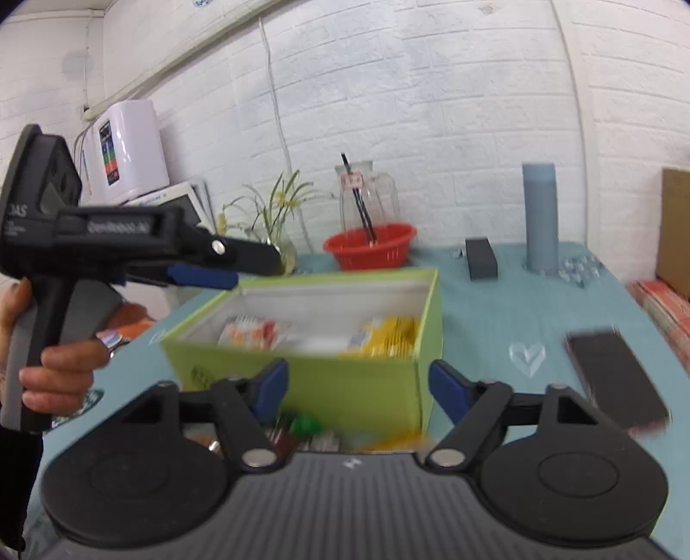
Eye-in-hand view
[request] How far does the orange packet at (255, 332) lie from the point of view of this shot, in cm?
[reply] 35.2 cm
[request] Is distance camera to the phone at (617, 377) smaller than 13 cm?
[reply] no
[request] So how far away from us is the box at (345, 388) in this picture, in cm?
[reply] 23.3 cm
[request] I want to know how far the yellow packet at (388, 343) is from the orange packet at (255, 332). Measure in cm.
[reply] 15.3 cm
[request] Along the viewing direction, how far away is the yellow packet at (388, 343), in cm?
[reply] 31.6 cm
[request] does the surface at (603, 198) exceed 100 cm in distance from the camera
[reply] no
